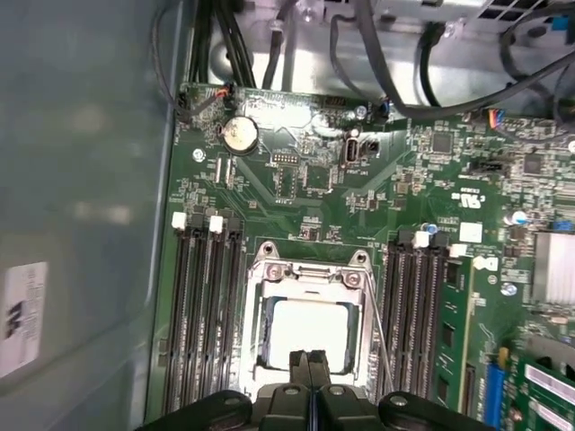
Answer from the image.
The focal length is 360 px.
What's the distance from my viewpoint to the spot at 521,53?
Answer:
About 9.3 inches from the camera.
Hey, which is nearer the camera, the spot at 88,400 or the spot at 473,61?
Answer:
The spot at 88,400, by the look of it.
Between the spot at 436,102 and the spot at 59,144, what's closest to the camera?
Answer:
Going with the spot at 59,144.
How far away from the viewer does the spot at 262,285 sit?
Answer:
It's about 8.2 inches away.
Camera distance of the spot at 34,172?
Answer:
It's roughly 3.9 inches from the lens.
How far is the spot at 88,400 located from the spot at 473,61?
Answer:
It's about 11.3 inches.
